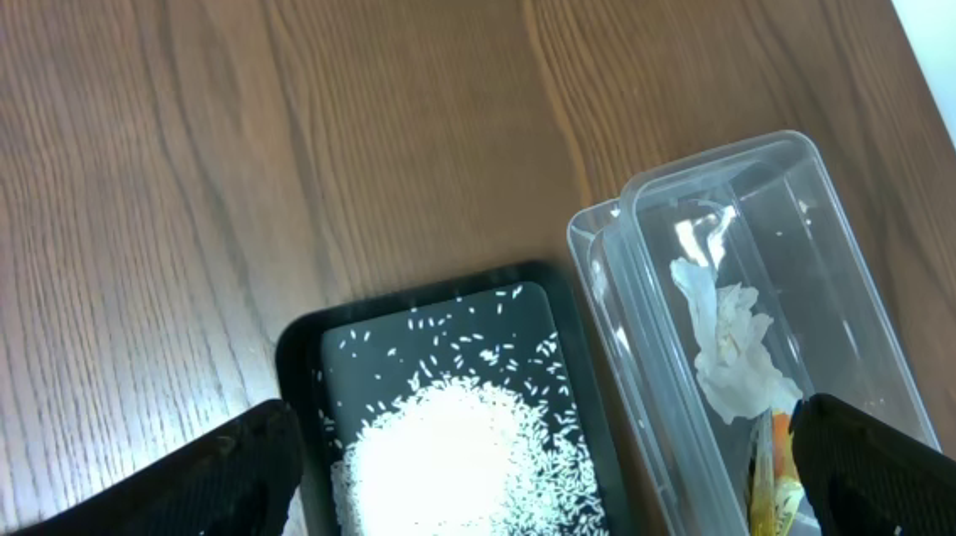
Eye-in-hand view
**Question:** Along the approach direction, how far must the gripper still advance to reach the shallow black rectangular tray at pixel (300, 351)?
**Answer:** approx. 0.219 metres

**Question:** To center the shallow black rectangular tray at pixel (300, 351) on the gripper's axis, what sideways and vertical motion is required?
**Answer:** 0.160 metres left; 0.157 metres down

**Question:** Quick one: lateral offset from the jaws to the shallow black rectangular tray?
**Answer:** 0.160 metres left

